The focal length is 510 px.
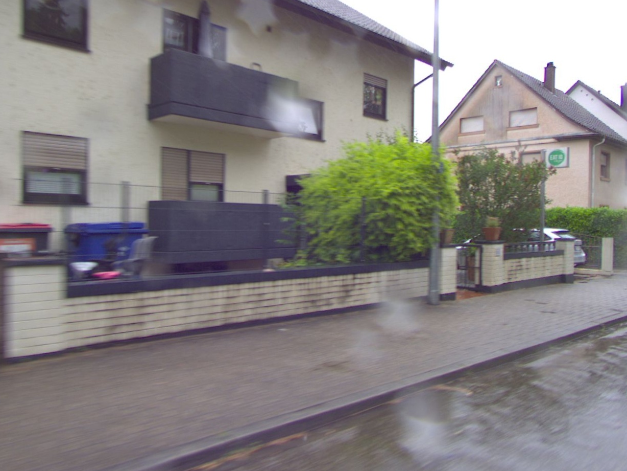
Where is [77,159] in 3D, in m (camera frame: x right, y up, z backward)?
(-4.54, 1.41, -9.39)

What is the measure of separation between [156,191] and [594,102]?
42452 mm

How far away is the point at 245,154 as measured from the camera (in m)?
12.3

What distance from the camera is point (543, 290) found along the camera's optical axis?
1182 centimetres

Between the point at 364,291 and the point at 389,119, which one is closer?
the point at 364,291

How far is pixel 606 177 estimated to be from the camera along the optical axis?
29.5 meters

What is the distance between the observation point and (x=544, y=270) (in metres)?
12.8

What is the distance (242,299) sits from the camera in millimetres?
6584

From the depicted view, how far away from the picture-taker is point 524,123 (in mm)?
30342

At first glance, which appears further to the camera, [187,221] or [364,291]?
[187,221]

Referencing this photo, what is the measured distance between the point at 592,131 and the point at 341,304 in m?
24.9

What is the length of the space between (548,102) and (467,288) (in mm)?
22024

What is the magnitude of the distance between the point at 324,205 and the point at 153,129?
13.5ft

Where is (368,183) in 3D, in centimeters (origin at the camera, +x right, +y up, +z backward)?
(93, 86, -879)

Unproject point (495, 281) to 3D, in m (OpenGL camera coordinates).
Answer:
(3.81, -0.93, -11.06)

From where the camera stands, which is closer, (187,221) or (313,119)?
(187,221)

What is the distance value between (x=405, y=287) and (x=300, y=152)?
585 cm

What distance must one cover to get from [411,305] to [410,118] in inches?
387

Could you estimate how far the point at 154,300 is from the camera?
574cm

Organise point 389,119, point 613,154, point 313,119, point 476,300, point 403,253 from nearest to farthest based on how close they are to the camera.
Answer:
point 403,253
point 476,300
point 313,119
point 389,119
point 613,154

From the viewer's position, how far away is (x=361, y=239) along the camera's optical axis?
895 cm

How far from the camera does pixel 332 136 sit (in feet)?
47.6

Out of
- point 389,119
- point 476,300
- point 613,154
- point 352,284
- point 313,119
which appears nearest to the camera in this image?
point 352,284
